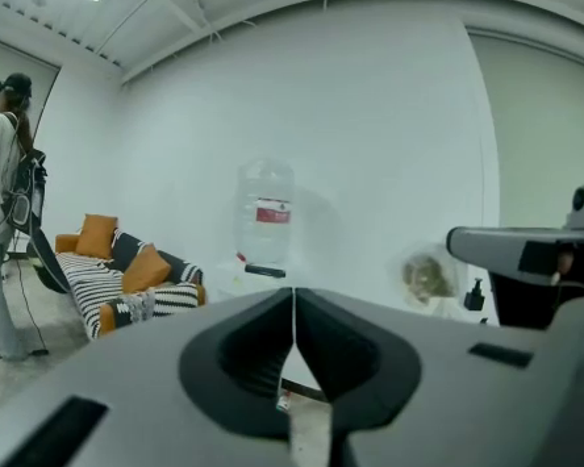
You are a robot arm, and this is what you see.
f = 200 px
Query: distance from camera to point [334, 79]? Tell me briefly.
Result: Estimated at 0.93 m.
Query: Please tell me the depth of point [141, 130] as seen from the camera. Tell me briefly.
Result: Maybe 1.69 m.
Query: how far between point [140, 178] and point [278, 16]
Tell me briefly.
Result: My estimate is 1.99 m.
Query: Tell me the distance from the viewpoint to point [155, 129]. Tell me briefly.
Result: Roughly 1.58 m.
